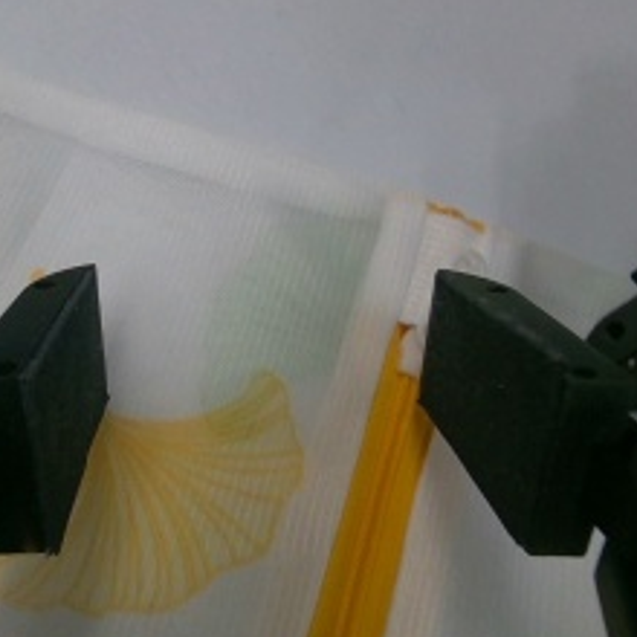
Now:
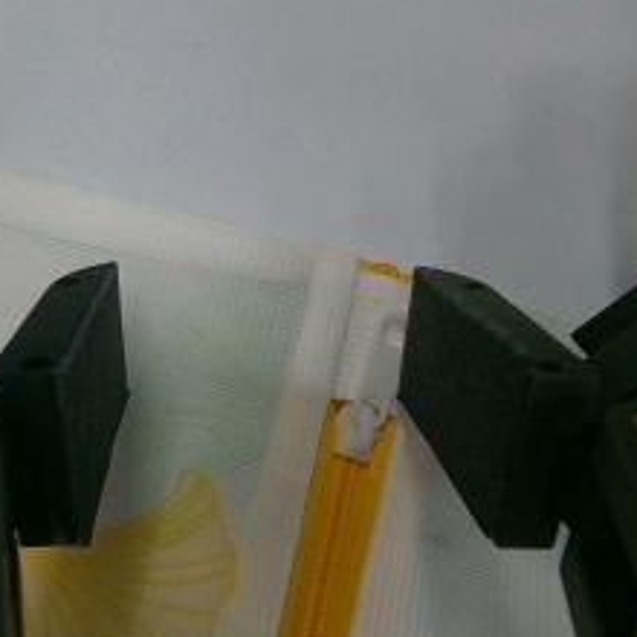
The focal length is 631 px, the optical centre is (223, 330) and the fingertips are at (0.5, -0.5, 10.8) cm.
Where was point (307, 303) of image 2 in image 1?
[378, 239]
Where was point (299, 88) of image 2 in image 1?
[375, 55]
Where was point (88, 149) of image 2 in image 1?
[178, 90]
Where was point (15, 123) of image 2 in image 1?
[114, 63]
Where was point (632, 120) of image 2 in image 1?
out of view
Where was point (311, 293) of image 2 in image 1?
[382, 231]
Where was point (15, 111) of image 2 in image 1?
[115, 53]
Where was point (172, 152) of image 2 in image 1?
[255, 99]
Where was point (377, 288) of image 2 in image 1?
[444, 229]
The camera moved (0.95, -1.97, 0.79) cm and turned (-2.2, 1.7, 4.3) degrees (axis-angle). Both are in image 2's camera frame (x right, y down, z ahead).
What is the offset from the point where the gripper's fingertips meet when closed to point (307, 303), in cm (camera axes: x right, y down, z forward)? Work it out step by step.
Match in image 1: (378, 239)
Lens distortion: small
With the camera's turn undone = (378, 239) rotated by (2.2, -1.7, -4.3) degrees = (351, 204)
Disparity in y = 204 - 303 = -99 px
Pixels from centre = 204 - 330 = -126 px
Depth = (focal length * move down - pixels from centre * move ahead) / disparity = (631 * (-1.97) - (-126) * 0.79) / (-99) = (-1243.07 - (-99.54)) / (-99) = -1143.53 / (-99) = 11.6 cm
Right of the camera = (x - centre x) * depth / focal length = (307 - 223) * 11.6 / 631 = 1.5 cm
Down from the camera = (y - centre y) * depth / focal length = (303 - 330) * 11.6 / 631 = -0.5 cm
Offset = (right, down, depth) - fingertips = (1.5, -0.5, 11.6) - (0.5, -0.5, 10.8) = (1.0, 0.0, 0.8) cm
Between the fingers? maybe
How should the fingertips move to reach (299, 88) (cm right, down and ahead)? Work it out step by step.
Match in image 1: (375, 55)
Lens distortion: small
With the camera's turn undone = (375, 55) rotated by (2.2, -1.7, -4.3) degrees = (336, 17)
Disparity in y = 17 - 88 = -71 px
Pixels from centre = 17 - 330 = -313 px
Depth = (focal length * move down - pixels from centre * move ahead) / disparity = (631 * (-1.97) - (-313) * 0.79) / (-71) = (-1243.07 - (-247.27)) / (-71) = -995.8 / (-71) = 14.0 cm
Right of the camera = (x - centre x) * depth / focal length = (299 - 223) * 14.0 / 631 = 1.7 cm
Down from the camera = (y - centre y) * depth / focal length = (88 - 330) * 14.0 / 631 = -5.4 cm
Offset = (right, down, depth) - fingertips = (1.7, -5.4, 14.0) - (0.5, -0.5, 10.8) = (1.2, -4.9, 3.2) cm
Between the fingers? no
